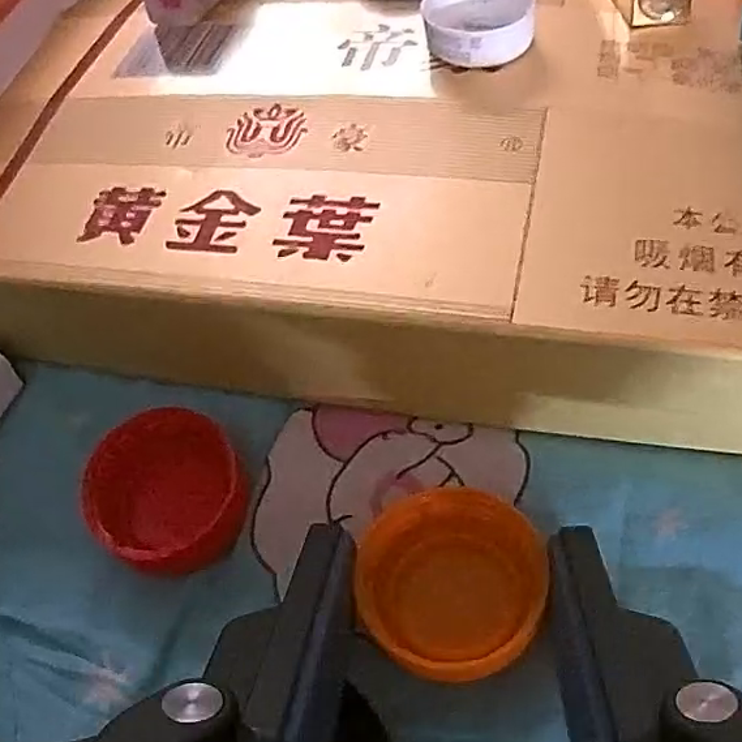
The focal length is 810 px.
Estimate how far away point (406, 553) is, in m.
0.12
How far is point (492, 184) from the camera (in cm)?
18.2
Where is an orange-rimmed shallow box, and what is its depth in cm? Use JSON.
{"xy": [265, 197], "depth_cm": 18.6}
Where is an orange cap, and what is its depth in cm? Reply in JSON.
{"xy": [454, 579], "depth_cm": 12.3}
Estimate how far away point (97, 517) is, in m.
0.13
